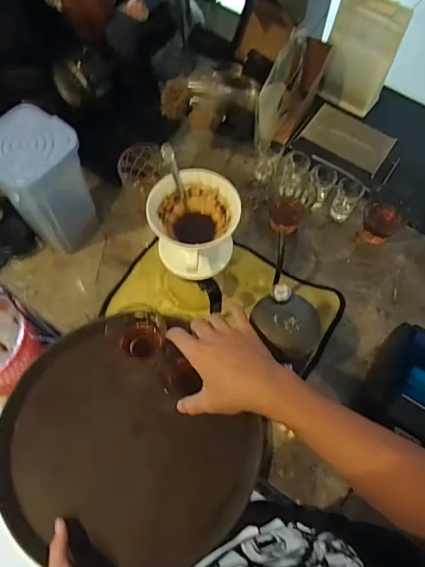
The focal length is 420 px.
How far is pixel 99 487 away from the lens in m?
0.524

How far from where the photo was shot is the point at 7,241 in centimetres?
69.7

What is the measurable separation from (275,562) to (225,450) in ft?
0.662

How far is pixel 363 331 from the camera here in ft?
2.117

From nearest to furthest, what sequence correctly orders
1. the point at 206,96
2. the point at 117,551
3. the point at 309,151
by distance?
1. the point at 117,551
2. the point at 206,96
3. the point at 309,151

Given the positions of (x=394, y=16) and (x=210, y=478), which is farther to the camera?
(x=394, y=16)

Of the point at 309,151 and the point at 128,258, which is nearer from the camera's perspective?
the point at 128,258

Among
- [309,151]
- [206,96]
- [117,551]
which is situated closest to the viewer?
[117,551]

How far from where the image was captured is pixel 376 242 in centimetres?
70.9

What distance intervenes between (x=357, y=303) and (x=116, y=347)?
382 millimetres

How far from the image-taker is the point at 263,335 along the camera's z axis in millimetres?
492

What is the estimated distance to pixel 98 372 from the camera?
1.857 ft

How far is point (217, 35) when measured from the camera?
2.414 feet

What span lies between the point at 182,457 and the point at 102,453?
0.105 metres

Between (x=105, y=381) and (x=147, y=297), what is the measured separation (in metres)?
0.149

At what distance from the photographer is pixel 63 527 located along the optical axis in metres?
0.496

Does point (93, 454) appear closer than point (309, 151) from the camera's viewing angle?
Yes

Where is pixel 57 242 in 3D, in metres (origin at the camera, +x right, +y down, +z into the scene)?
(-0.244, -0.064, 0.672)

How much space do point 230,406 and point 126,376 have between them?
0.648 feet

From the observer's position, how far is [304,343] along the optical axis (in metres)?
0.505

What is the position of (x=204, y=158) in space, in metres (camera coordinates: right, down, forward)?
(-0.015, -0.251, 0.853)

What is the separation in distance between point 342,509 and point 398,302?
334mm

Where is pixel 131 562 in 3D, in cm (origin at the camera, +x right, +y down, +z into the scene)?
(-9.9, 34.0, 49.6)
